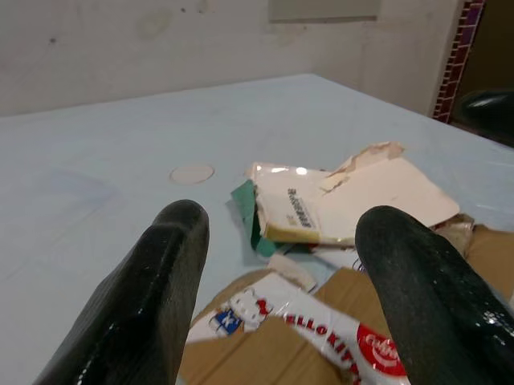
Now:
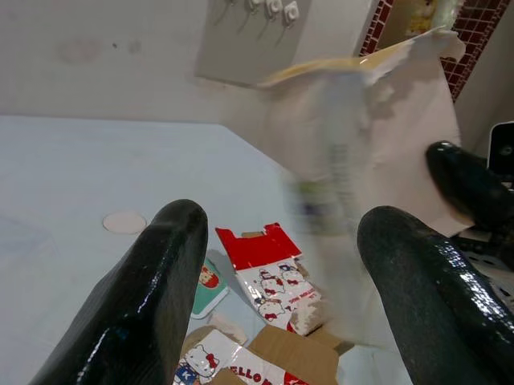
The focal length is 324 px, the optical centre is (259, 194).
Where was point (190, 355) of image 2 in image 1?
[236, 299]
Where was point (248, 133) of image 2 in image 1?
[341, 75]
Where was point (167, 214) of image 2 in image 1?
on the gripper
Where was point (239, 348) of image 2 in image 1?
[302, 295]
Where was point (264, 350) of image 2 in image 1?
[335, 298]
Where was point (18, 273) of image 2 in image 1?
[86, 223]
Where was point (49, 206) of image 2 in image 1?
[125, 166]
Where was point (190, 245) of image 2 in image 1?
on the gripper
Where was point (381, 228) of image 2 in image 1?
on the gripper
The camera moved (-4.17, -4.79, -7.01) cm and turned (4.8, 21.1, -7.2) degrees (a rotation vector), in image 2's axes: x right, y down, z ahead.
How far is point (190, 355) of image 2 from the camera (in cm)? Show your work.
Same point in image 1: (236, 299)
Lens distortion: small
With the camera's turn undone = (236, 299) rotated by (-4.8, -21.1, 7.2) degrees = (86, 331)
Disparity in x = 86 - 190 = -104 px
Pixels from centre = 86 - 259 = -173 px
Depth = (focal length × move right - pixels from centre × move ahead) / disparity = (324 × (-4.17) - (-173) × (-7.01)) / (-104) = (-1351.08 - 1212.73) / (-104) = -2563.81 / (-104) = 24.7 cm
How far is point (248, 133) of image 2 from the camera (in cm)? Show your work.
Same point in image 1: (341, 75)
Lens distortion: small
With the camera's turn undone = (341, 75) rotated by (-4.8, -21.1, 7.2) degrees = (231, 111)
Disparity in y = 111 - 133 = -22 px
Pixels from centre = 111 - 194 = -83 px
Depth = (focal length × move down - pixels from centre × move ahead) / disparity = (324 × (-4.79) - (-83) × (-7.01)) / (-22) = (-1551.96 - 581.83) / (-22) = -2133.79 / (-22) = 97.0 cm
